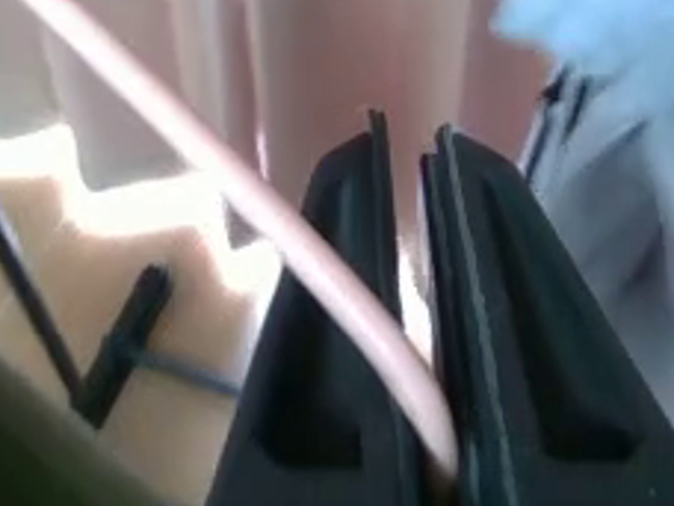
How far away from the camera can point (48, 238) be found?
115.5cm

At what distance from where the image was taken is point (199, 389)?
1076 mm

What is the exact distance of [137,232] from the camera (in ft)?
3.790

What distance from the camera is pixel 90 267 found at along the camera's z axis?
3.729ft

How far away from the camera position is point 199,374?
107.6cm

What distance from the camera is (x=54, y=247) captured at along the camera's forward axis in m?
1.148

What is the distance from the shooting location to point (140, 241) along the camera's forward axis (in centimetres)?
115.2

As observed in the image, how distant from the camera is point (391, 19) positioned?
31.69 inches

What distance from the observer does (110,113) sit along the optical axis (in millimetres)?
1066
